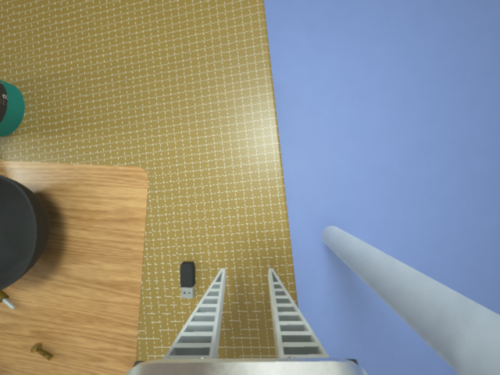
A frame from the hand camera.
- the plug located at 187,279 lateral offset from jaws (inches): left by 2.4
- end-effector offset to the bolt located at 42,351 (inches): left by 9.2, then down by 5.9, then forward by 0.7
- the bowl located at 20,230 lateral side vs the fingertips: left
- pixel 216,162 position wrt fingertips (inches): left by 1.3, then up by 1.8, then forward by 3.9
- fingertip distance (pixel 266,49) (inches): 8.5
